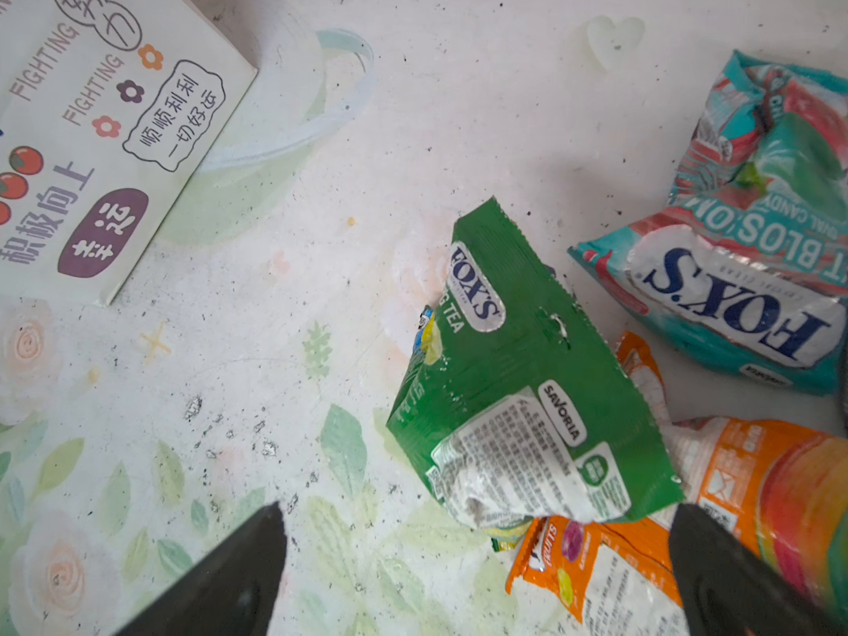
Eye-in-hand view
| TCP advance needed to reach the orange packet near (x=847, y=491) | 25 millimetres |
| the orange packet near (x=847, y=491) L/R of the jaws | Right |
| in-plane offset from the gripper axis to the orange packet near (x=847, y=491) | 119 millimetres right, then 21 millimetres down |
